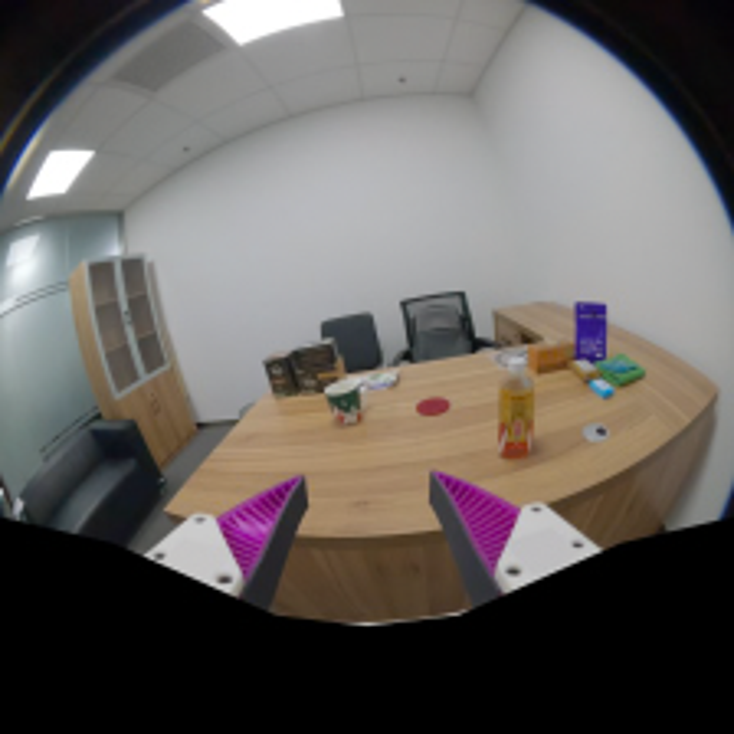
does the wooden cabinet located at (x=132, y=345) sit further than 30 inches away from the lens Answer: yes
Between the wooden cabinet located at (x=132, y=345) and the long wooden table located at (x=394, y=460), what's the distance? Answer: 241.4 centimeters
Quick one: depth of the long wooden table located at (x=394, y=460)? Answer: 55.0 centimeters
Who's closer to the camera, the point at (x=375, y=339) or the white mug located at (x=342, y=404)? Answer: the white mug located at (x=342, y=404)
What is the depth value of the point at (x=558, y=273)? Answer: 148.0 centimeters
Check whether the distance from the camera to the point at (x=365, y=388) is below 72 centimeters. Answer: no
